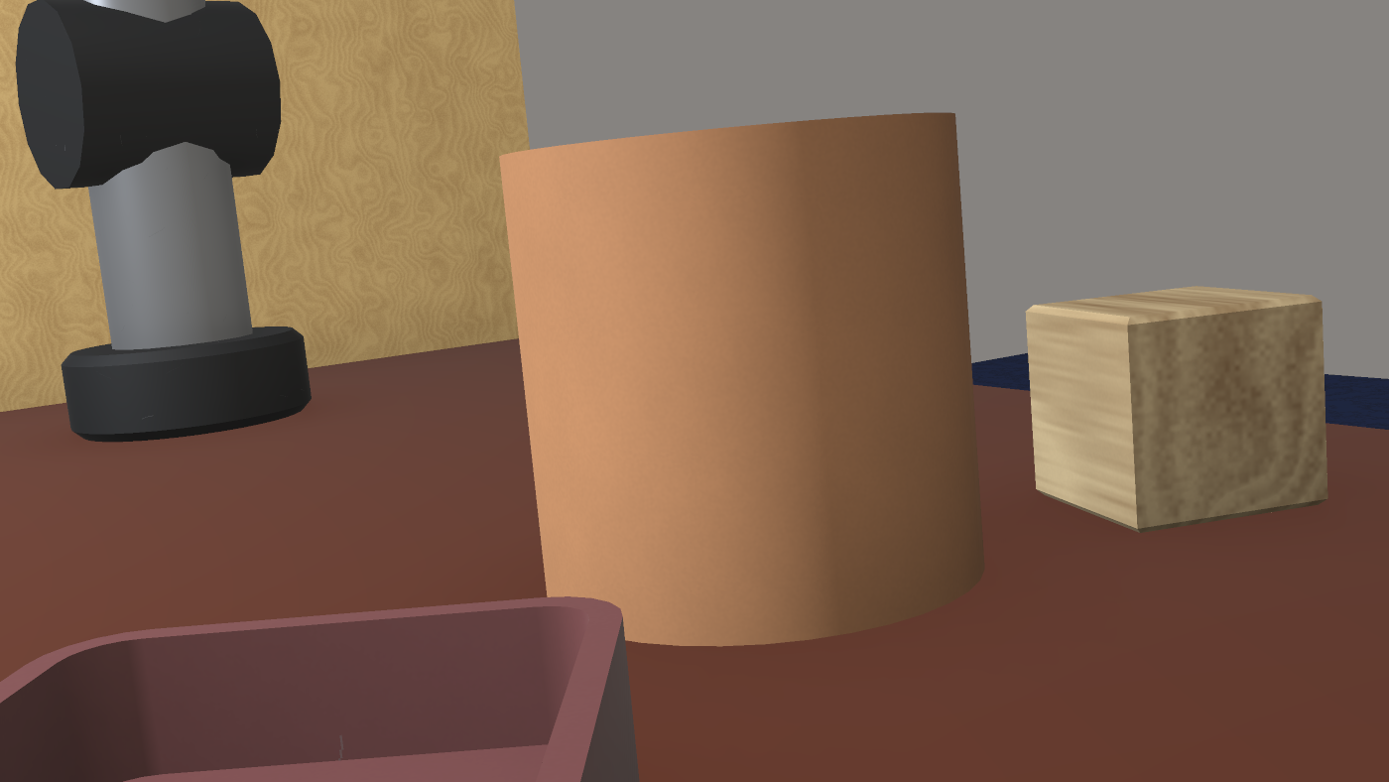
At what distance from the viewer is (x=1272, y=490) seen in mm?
303

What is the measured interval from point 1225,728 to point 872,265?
0.309 ft

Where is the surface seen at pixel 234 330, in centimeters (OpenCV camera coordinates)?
(-19.1, -2.5, 59.7)

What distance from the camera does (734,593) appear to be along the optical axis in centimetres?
24.8

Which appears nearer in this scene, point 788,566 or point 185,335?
point 788,566

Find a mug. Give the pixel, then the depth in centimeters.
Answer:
(750, 375), 24.3 centimeters

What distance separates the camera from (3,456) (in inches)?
22.08

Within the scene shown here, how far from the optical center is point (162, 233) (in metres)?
0.575

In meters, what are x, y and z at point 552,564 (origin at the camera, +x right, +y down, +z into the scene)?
(-0.027, 0.033, 0.275)

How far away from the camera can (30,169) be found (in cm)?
71.7

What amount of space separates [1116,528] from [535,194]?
14.3 cm

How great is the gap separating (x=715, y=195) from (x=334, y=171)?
1.961ft

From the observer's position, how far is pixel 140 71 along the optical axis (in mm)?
556

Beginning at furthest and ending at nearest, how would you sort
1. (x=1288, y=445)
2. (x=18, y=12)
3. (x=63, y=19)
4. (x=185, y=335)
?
(x=18, y=12), (x=185, y=335), (x=63, y=19), (x=1288, y=445)

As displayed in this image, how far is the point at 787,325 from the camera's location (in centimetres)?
24.2

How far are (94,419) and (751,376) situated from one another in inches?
16.23

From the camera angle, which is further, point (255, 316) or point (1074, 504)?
point (255, 316)

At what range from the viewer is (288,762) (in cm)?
20.6
